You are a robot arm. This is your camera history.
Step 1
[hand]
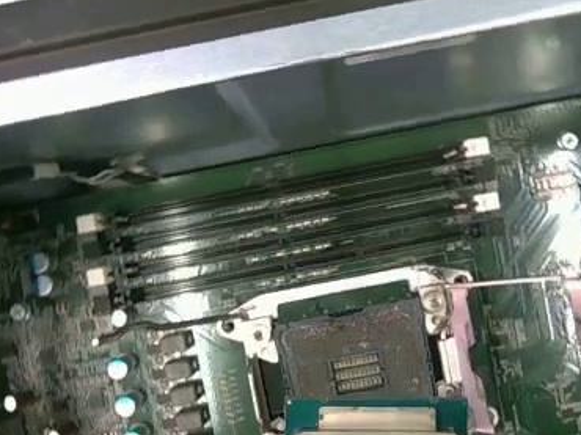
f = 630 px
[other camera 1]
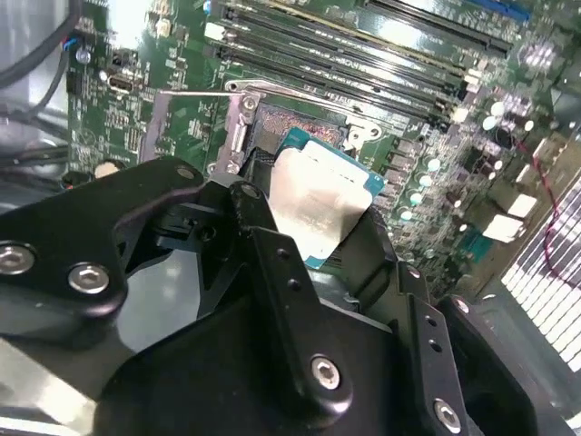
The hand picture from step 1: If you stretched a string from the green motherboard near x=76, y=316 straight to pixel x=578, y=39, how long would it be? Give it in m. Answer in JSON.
{"answer_m": 0.210}

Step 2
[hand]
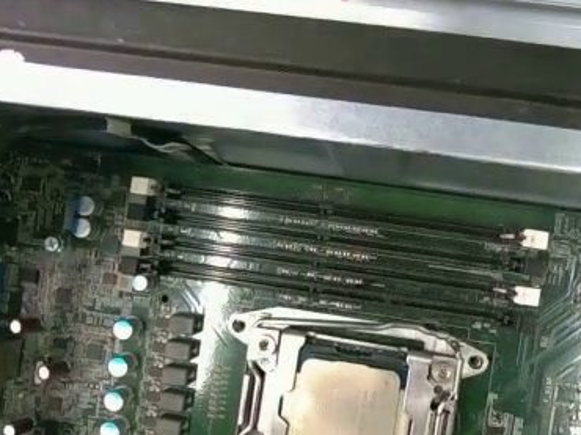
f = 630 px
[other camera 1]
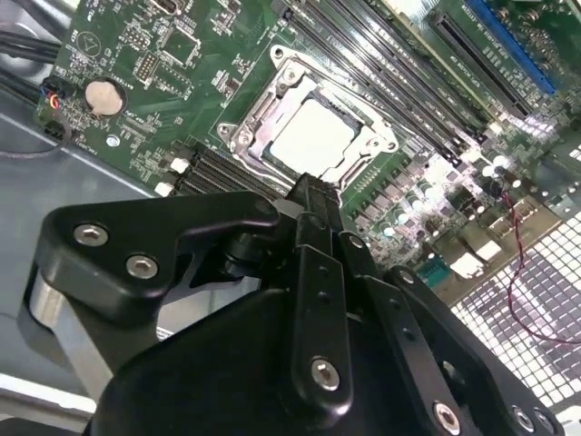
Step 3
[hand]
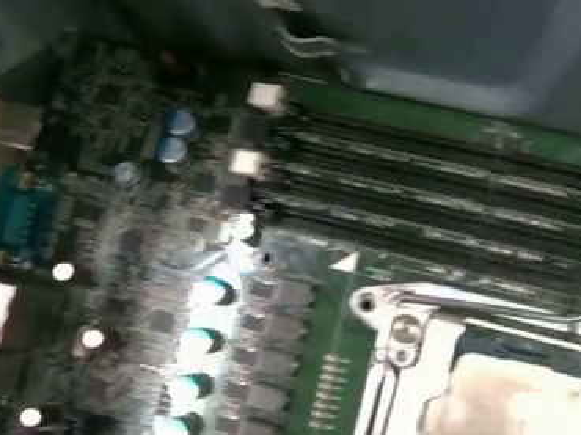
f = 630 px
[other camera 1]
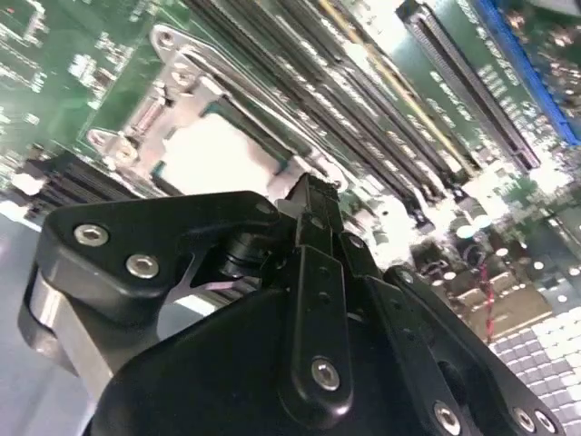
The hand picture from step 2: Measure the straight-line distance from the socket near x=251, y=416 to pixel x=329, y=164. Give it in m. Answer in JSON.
{"answer_m": 0.105}

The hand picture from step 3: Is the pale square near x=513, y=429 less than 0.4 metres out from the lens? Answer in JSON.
{"answer": true}

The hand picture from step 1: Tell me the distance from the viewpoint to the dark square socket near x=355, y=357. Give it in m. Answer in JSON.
{"answer_m": 0.245}

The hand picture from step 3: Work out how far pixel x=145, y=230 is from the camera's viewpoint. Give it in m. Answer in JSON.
{"answer_m": 0.199}

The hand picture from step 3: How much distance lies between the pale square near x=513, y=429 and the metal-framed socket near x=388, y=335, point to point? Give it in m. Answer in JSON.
{"answer_m": 0.043}

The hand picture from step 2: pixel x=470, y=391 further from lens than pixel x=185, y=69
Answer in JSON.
{"answer": true}

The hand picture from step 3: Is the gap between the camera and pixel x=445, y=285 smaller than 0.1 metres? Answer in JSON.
{"answer": false}

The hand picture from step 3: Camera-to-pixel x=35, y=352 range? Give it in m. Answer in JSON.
{"answer_m": 0.195}

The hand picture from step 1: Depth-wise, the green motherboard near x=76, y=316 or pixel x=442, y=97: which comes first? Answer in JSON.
{"answer": "pixel x=442, y=97"}

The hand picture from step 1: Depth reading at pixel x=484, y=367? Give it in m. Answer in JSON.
{"answer_m": 0.245}

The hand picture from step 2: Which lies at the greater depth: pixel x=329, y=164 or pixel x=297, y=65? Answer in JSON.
{"answer": "pixel x=329, y=164"}

